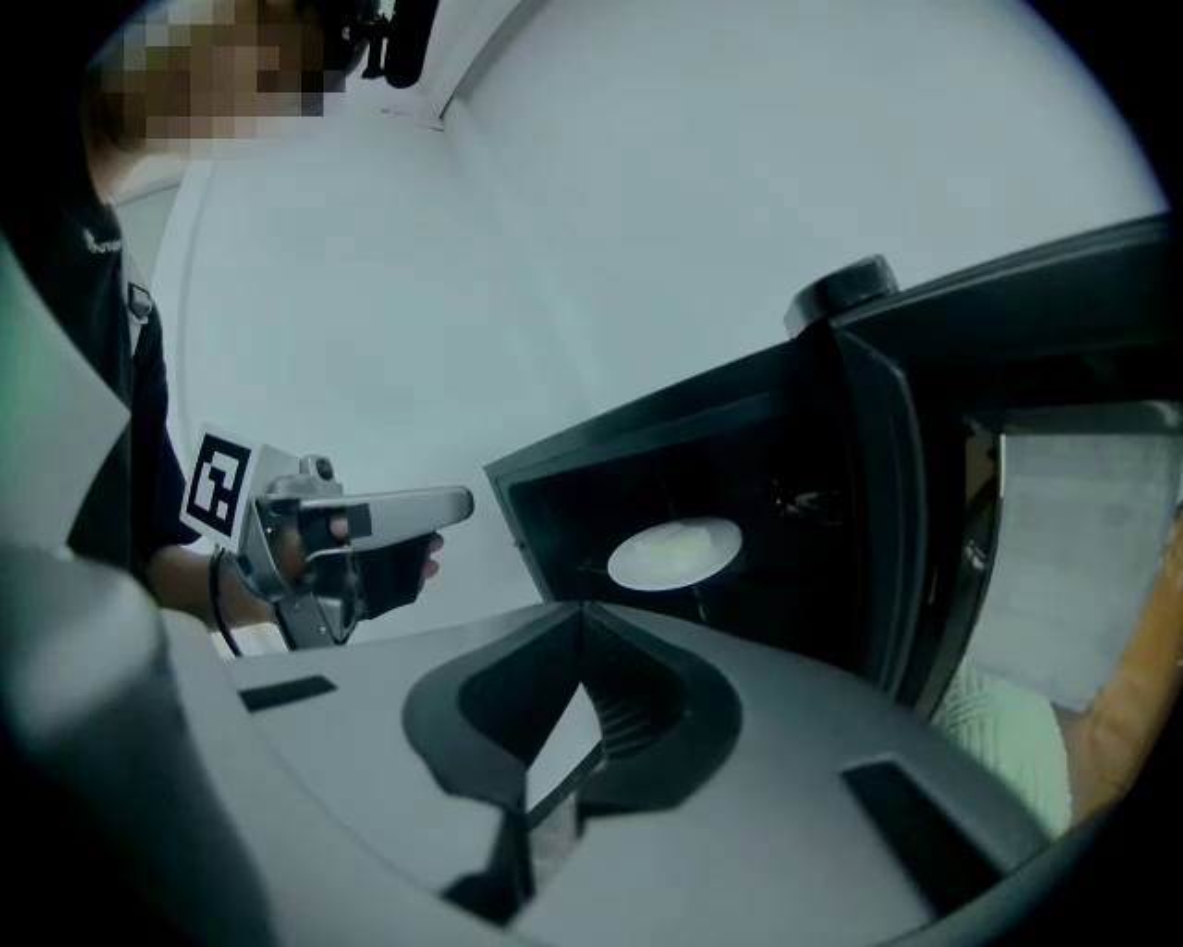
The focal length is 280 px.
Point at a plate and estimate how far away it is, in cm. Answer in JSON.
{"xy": [723, 542], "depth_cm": 26.9}
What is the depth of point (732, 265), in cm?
46.0
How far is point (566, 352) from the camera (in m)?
0.801
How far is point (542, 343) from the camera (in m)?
0.813
